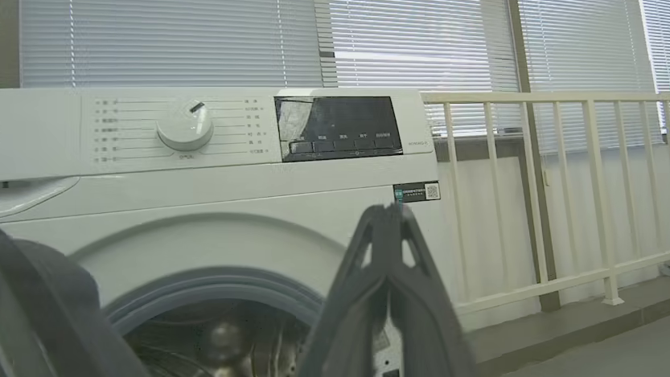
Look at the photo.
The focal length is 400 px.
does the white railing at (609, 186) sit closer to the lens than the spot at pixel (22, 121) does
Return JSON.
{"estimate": false}
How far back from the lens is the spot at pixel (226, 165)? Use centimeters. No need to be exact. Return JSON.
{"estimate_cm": 45}
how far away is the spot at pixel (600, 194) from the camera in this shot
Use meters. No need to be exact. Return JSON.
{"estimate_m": 1.36}
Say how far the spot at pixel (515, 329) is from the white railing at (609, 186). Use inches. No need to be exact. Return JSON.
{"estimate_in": 26}
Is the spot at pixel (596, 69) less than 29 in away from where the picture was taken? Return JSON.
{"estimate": false}
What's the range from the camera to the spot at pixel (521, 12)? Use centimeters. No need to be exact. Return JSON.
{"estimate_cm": 146}
